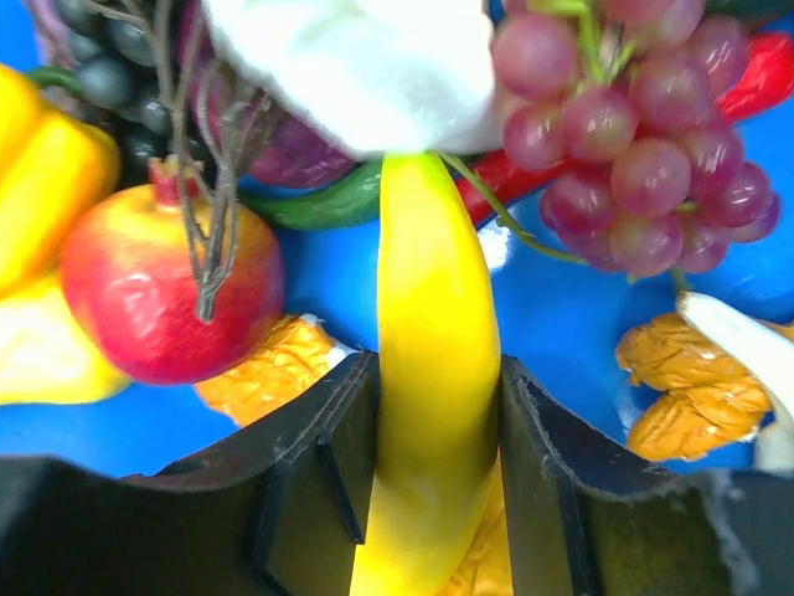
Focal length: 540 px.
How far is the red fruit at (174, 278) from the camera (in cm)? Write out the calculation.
Physical span: about 7.3 cm
Edge pixels: (99, 203), (250, 354)
Apparent span = sqrt((250 - 99)^2 + (354 - 203)^2) = 214 px
Distance = focal length * physical span / apparent span = 540 * 7.3 / 214 = 18.4 cm
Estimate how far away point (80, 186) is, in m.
0.19
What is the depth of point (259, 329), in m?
0.21
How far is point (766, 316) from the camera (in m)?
0.19
